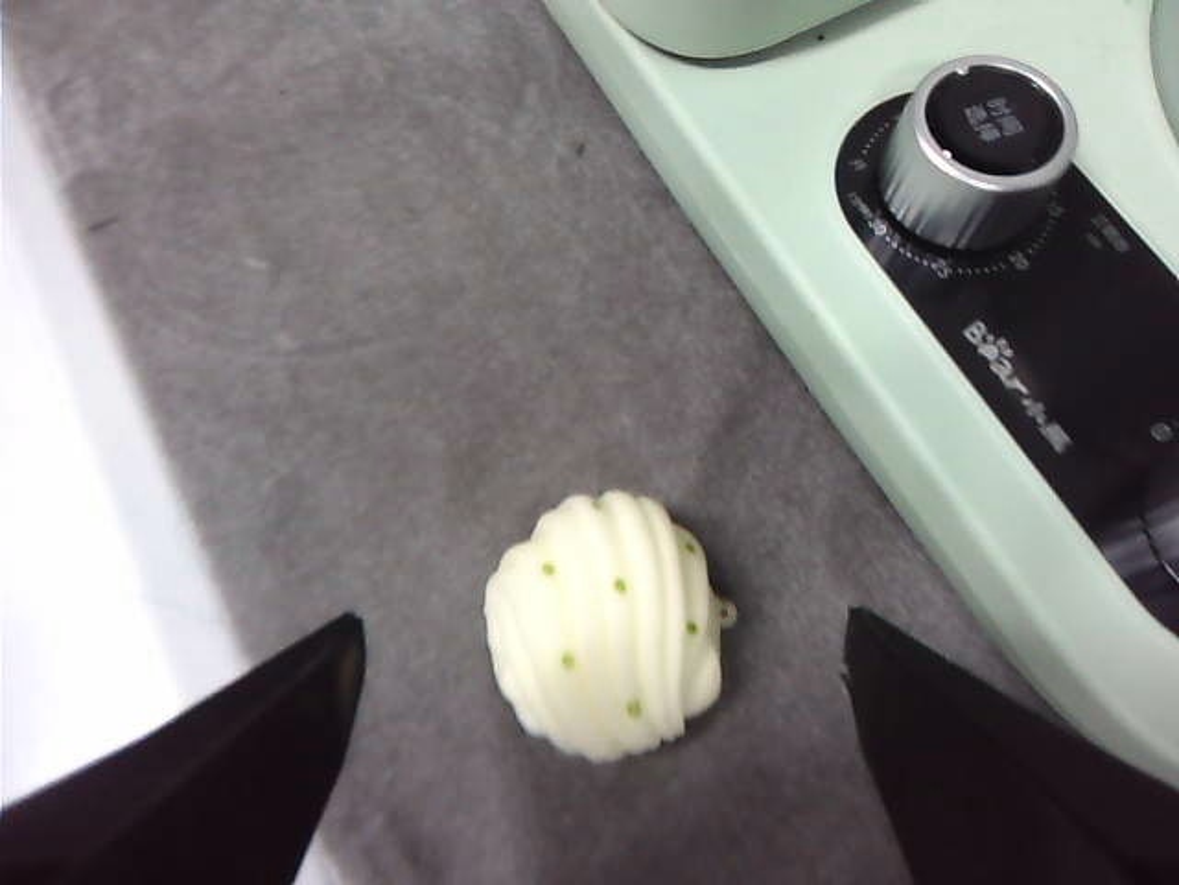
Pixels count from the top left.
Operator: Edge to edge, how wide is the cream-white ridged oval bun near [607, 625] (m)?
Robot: approx. 0.049 m
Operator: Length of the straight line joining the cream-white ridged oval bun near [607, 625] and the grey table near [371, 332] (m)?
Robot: approx. 0.114 m
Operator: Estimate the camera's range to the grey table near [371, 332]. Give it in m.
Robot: approx. 0.229 m
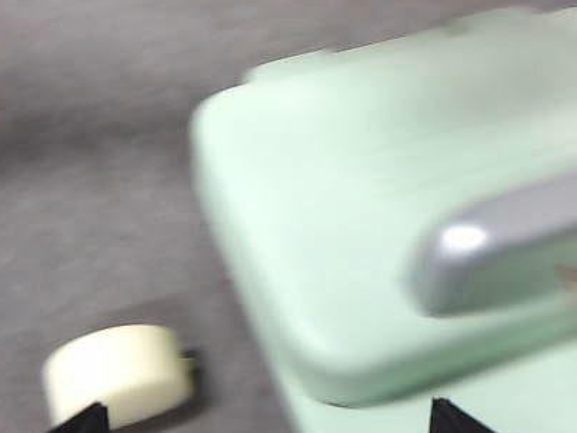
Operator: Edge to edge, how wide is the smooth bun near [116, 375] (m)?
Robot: approx. 0.046 m
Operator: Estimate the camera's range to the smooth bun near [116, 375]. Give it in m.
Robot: approx. 0.286 m
